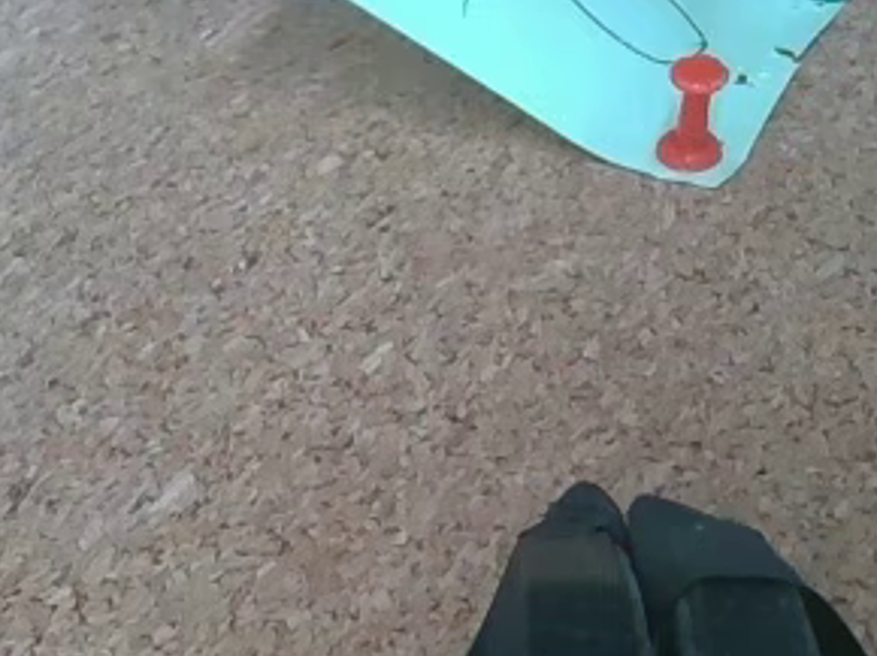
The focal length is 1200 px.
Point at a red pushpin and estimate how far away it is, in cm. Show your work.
Location: (687, 149)
Opposite edges: (688, 171), (696, 57)
Size in the image = √((696 - 688)² + (171 - 57)²) = 114 px
Physical size ≈ 1.3 cm
Distance = focal length · physical size / size in the image = 1200 · 1.3 / 114 = 13.7 cm
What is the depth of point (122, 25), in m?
0.179
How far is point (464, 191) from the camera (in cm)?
14.4
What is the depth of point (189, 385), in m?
0.128
